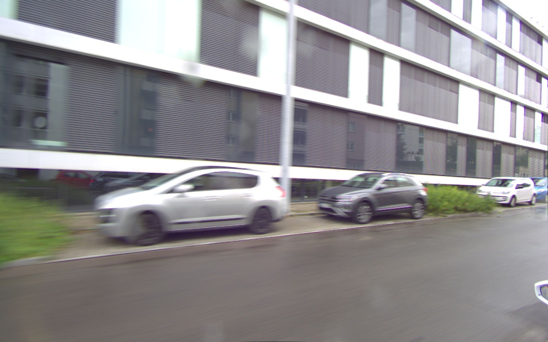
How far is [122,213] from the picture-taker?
541 cm

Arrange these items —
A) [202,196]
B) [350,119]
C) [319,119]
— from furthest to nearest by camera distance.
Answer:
[350,119]
[319,119]
[202,196]

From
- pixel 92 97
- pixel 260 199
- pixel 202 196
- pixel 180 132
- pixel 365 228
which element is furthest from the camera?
pixel 180 132

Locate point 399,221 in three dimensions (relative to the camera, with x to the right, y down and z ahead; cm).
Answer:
(392, 149, 895)

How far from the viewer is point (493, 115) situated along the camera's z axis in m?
23.4

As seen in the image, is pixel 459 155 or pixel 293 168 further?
pixel 459 155

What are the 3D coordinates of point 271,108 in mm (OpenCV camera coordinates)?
(-188, -2815, 12779)

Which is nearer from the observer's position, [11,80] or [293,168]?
[11,80]

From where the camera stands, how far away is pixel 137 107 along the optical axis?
9998mm

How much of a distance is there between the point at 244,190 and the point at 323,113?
884 centimetres

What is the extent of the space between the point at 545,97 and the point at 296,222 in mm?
35433

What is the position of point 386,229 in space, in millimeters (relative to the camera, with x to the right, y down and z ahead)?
(2972, 1461, 7609)

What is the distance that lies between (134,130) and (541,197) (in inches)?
883

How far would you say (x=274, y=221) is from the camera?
823cm

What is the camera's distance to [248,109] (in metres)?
12.2

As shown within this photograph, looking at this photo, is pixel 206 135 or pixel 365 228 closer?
pixel 365 228

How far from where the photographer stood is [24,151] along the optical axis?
823 centimetres

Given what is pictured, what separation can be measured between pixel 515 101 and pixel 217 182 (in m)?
30.6

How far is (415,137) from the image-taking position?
1813cm

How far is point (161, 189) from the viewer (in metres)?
5.87

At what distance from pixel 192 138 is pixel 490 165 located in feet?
80.9

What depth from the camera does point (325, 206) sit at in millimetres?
9149

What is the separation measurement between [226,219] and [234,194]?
59 centimetres
